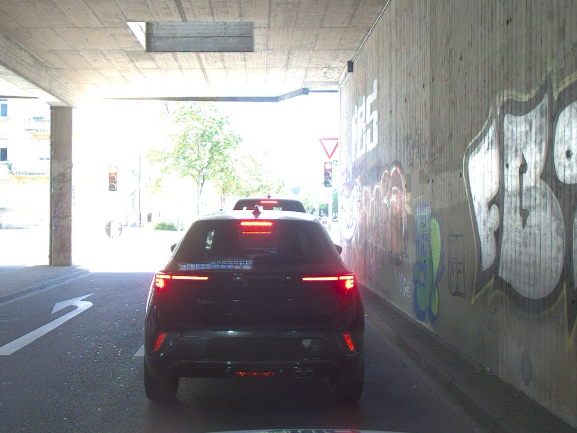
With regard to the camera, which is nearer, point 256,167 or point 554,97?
point 554,97

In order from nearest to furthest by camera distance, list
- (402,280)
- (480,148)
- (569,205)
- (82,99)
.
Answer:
(569,205), (480,148), (402,280), (82,99)

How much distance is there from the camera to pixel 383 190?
412 inches

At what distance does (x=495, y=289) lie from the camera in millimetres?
5503

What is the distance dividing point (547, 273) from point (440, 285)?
2676 mm

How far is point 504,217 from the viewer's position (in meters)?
5.28

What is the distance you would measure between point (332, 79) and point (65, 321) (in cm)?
972

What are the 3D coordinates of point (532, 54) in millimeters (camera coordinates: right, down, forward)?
(1989, -1254, 4749)

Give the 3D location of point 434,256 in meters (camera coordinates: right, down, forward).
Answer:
(1.85, 0.48, 7.42)

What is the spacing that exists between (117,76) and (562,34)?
40.0 ft

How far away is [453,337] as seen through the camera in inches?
263

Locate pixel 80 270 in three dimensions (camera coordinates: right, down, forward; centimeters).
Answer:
(-519, 127, 1451)

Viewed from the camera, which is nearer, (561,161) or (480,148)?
(561,161)

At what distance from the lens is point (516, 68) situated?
5.10 meters

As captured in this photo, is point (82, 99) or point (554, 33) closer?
point (554, 33)

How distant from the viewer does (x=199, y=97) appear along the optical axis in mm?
17510

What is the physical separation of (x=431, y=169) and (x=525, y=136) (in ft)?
8.68

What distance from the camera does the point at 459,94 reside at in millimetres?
6500

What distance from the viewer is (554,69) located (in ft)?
14.6

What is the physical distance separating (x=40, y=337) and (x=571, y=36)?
6.38 m

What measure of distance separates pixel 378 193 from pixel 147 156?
47.6 m

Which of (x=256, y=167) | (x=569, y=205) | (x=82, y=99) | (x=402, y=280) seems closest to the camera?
(x=569, y=205)

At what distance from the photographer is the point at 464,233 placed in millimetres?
6371
